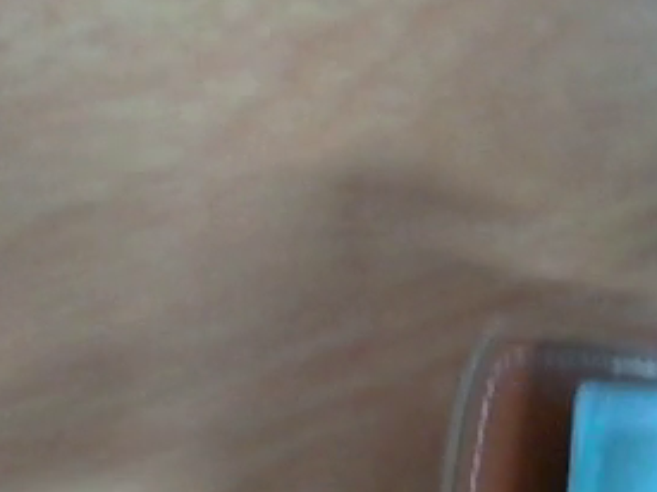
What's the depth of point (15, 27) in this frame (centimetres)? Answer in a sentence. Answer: The camera is 11.6 centimetres from point (15, 27).
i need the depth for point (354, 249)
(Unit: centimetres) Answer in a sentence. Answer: It's 13.5 centimetres away.
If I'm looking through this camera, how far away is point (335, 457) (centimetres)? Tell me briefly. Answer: Estimated at 13.5 centimetres.
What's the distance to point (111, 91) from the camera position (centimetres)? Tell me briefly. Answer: Roughly 12.1 centimetres from the viewpoint.
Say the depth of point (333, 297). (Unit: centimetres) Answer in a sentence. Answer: It's about 13.4 centimetres away.
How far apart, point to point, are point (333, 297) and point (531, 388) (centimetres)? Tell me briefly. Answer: Estimated: 3.3 centimetres.
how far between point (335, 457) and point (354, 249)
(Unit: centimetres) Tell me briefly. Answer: Somewhere around 3.0 centimetres.
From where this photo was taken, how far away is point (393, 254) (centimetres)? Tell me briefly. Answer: Roughly 13.8 centimetres from the viewpoint.
